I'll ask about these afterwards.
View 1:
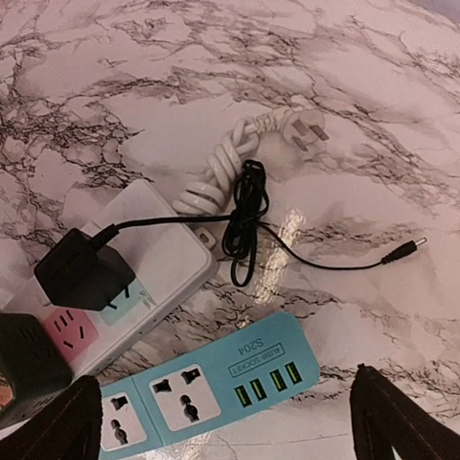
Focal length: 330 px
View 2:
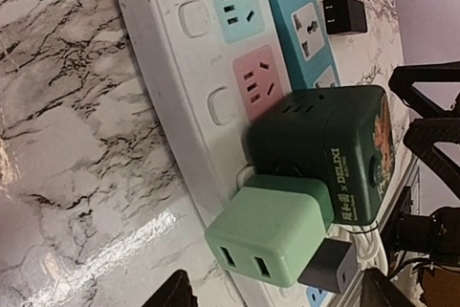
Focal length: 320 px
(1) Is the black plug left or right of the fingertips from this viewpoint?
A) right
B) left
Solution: A)
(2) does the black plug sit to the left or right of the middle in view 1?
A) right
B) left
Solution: B)
